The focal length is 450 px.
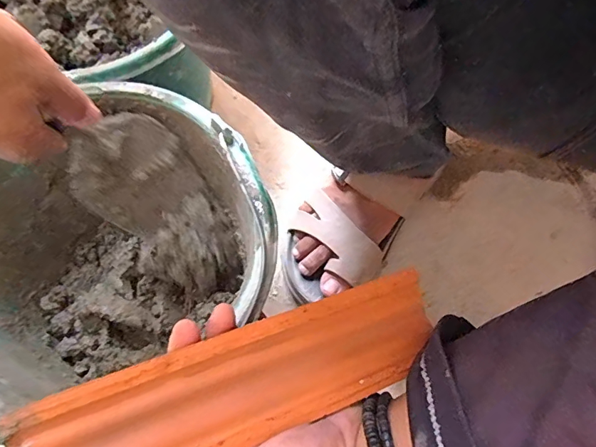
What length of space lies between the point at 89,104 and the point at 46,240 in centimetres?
19.0

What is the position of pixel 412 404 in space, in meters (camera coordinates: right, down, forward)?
(0.059, 0.094, 0.219)

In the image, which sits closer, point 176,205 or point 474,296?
point 176,205

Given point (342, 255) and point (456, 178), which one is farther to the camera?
point (456, 178)

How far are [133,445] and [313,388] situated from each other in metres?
0.10

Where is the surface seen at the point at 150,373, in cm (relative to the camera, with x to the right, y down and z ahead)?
(-7.3, 7.6, 22.4)

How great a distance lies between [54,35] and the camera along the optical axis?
17.62 inches

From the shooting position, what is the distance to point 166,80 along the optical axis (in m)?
0.45

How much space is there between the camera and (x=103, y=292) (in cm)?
42.1

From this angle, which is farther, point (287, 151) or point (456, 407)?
point (287, 151)

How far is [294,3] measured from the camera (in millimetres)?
158

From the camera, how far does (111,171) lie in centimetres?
36.8

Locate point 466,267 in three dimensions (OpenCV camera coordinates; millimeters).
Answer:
(184, 48, 468)

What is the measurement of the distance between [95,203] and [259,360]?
0.698ft

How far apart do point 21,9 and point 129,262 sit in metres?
0.26

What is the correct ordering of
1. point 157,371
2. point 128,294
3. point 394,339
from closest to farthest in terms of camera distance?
point 157,371 < point 394,339 < point 128,294

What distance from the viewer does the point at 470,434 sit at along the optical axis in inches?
7.60

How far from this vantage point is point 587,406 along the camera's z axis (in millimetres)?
168

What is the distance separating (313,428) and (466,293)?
0.929 ft

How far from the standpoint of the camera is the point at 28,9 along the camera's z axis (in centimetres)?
45.5

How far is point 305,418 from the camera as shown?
9.19 inches

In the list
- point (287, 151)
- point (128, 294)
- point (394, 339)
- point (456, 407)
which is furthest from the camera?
point (287, 151)

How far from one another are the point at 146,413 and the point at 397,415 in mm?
128
